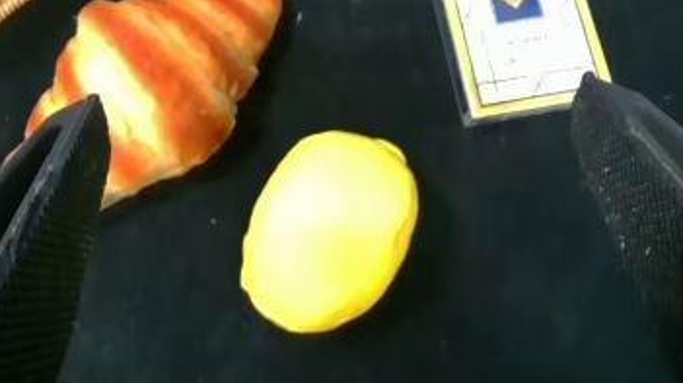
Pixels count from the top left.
### From this vantage point, how far off is the lemon at [331, 232]? I need it in cm.
21.9 cm

### Width of the lemon at [331, 232] please. I need it in cm.
5.7 cm

